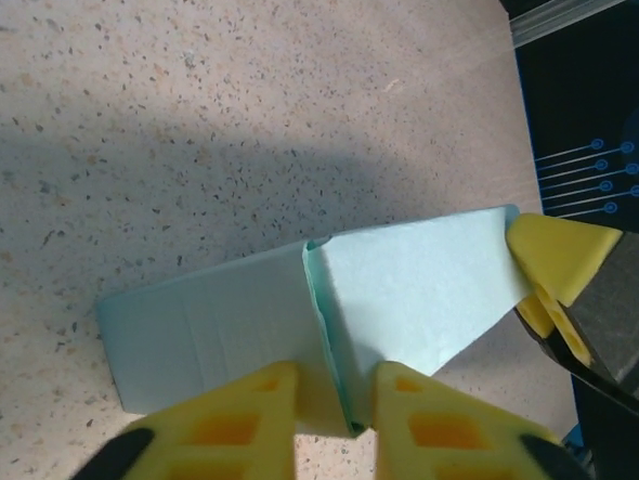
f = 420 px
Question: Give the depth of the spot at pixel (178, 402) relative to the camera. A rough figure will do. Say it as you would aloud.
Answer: five inches

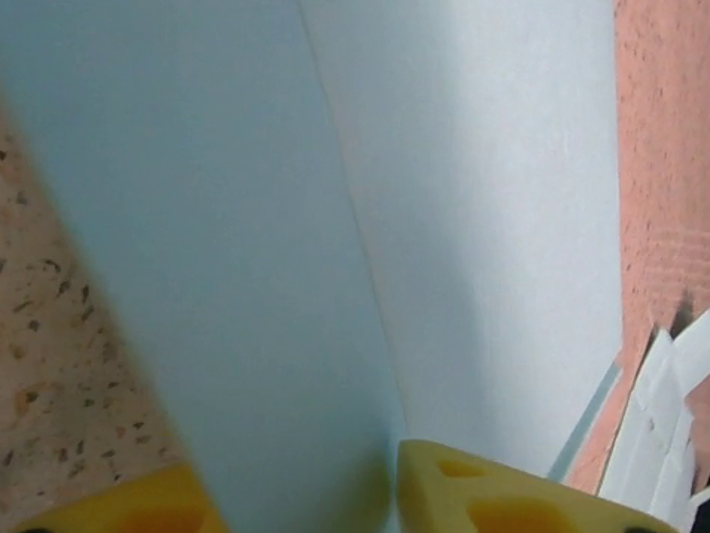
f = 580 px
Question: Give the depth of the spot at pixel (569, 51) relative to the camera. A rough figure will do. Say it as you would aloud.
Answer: nine inches

